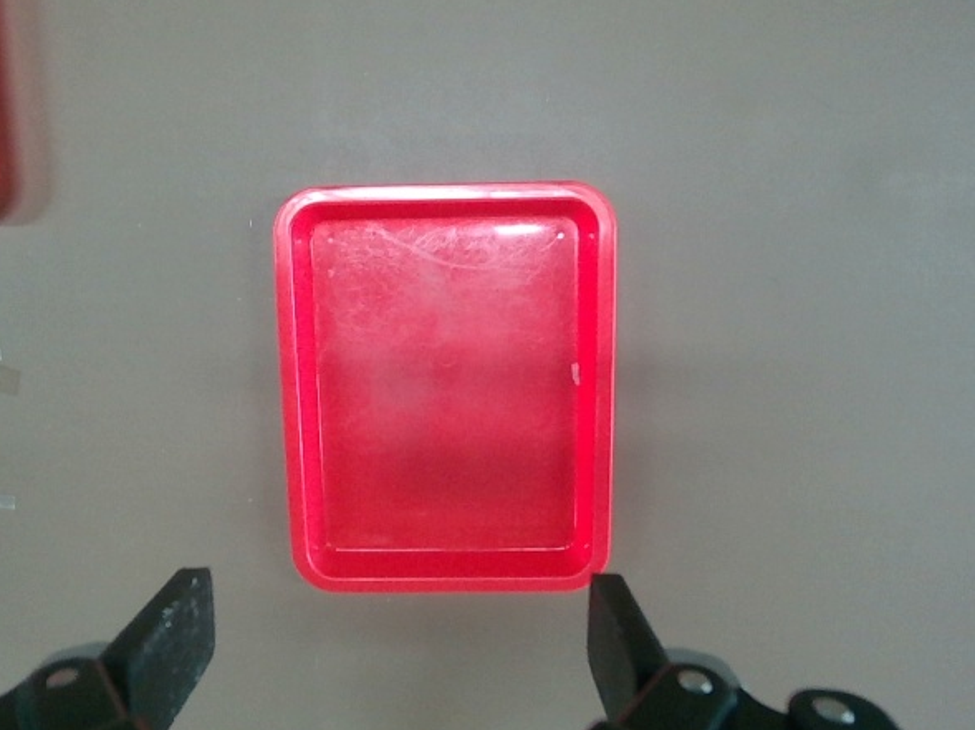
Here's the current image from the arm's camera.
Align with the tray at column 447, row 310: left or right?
Right.
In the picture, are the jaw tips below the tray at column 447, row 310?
Yes.
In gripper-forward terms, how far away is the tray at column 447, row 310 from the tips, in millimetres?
377 mm.
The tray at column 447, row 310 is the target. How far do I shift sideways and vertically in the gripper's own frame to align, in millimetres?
Right 13 mm, up 52 mm.
